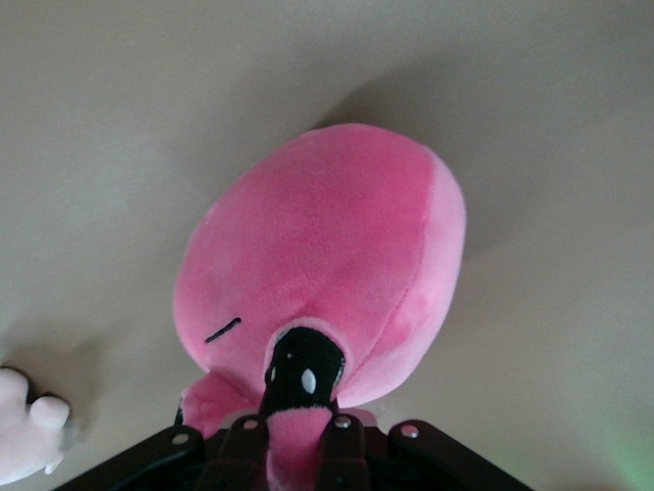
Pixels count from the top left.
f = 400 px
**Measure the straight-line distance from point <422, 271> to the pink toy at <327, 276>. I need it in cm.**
4 centimetres

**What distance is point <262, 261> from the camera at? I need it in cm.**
16 centimetres

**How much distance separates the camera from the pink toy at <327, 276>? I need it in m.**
0.15 metres

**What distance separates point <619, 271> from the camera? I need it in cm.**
31 centimetres

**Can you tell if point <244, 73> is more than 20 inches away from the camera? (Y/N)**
N

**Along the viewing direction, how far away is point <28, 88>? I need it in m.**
0.28 metres

